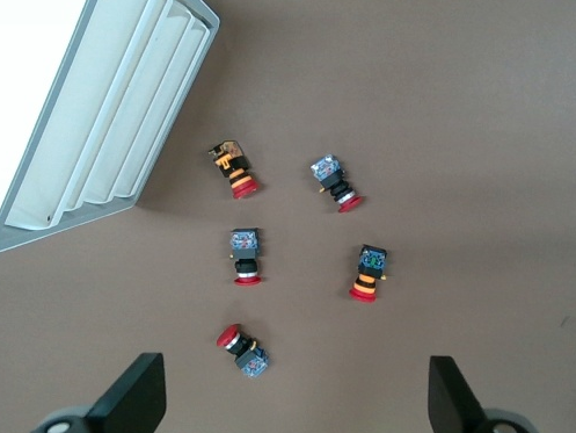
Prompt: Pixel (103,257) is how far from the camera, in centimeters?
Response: roughly 67.9 centimeters

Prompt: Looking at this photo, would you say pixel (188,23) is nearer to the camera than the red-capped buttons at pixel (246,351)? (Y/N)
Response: Y

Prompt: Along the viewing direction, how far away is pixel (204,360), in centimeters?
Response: roughly 69.2 centimeters

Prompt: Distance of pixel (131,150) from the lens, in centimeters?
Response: roughly 56.8 centimeters

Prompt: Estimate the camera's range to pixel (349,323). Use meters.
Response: roughly 0.659 meters

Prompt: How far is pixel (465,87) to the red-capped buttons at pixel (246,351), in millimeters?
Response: roughly 480 millimeters

